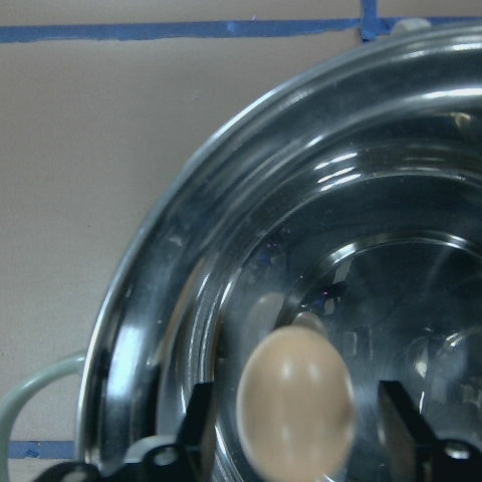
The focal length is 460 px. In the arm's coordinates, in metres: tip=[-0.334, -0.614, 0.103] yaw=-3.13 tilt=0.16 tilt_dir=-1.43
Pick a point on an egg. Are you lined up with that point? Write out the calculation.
Egg: at (295, 407)
Spot straight below the gripper: (295, 409)
Error right in the picture ≈ -0.001 m
Error up in the picture ≈ 0.003 m
Picture right, in the arm's axes = (cos(yaw), sin(yaw)) = (cos(-3.13), sin(-3.13)) = (-1.000, -0.012)
Picture up, in the arm's axes = (-sin(yaw), cos(yaw)) = (0.012, -1.000)
Move = error right * picture right + error up * picture up = -0.001 * (-1.000, -0.012) + 0.003 * (0.012, -1.000) = (0.001, -0.003) m
New position = tip + move = (-0.334, -0.614) + (0.001, -0.003) = (-0.333, -0.617) m
Length of the move = sqrt(0.001^2 + (-0.003)^2) = 0.003 m
Lined up (within 0.02 m)? 0.003 < 0.02, so yes
